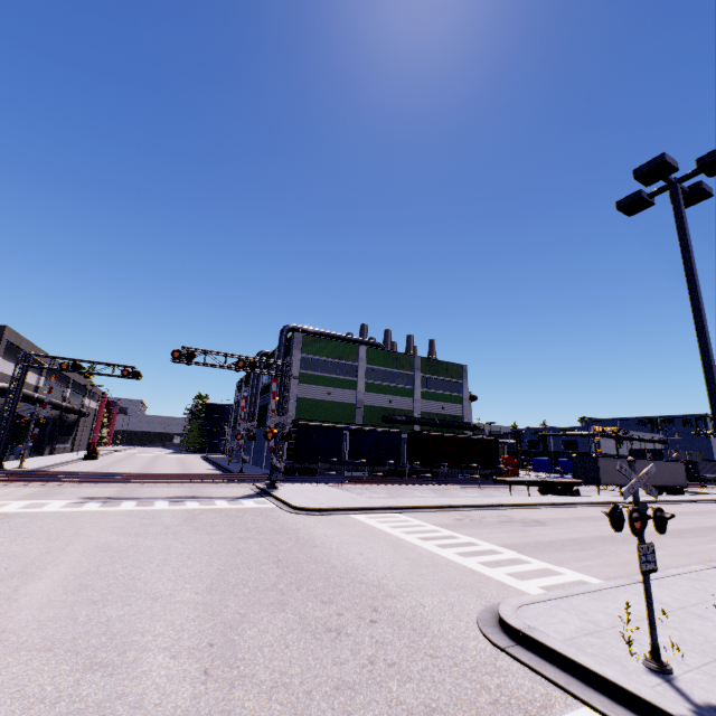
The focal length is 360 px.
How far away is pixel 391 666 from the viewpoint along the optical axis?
17.7 ft

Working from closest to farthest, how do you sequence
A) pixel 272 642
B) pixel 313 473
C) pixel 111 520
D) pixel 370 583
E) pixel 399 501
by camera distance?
pixel 272 642
pixel 370 583
pixel 111 520
pixel 399 501
pixel 313 473

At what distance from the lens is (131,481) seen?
75.8ft

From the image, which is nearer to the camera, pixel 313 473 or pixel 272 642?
pixel 272 642

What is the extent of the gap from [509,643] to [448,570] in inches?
161

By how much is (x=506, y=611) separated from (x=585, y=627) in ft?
4.34

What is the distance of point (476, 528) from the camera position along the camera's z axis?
15930mm

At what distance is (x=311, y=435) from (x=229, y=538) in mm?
20800

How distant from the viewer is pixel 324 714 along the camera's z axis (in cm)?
436

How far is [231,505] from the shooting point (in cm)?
1845

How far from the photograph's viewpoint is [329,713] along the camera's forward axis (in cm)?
438

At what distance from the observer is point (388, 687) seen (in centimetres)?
492

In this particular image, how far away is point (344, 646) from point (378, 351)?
38.6 meters

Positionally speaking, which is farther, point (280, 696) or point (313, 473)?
point (313, 473)

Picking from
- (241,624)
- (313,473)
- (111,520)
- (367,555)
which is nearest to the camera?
(241,624)

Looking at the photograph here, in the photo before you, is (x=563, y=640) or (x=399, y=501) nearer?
(x=563, y=640)

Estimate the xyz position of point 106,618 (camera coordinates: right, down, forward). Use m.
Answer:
(-4.47, 4.63, 6.37)

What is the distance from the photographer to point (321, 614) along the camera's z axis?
695cm

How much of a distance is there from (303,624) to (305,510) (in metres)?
11.2

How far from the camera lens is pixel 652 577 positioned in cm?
939

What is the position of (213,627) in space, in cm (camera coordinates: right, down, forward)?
(-253, 471, 626)

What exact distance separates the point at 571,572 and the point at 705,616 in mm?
3528

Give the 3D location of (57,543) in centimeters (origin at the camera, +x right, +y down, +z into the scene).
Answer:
(-883, 544, 1052)
